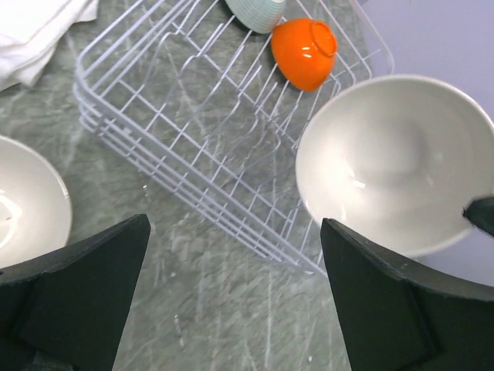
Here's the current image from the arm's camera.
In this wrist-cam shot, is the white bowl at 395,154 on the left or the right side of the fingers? Right.
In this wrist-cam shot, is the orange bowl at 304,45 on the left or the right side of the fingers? Right.
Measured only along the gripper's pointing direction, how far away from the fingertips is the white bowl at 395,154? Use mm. Around 68 mm.
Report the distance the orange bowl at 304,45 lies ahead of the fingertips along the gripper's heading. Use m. Around 0.350 m.
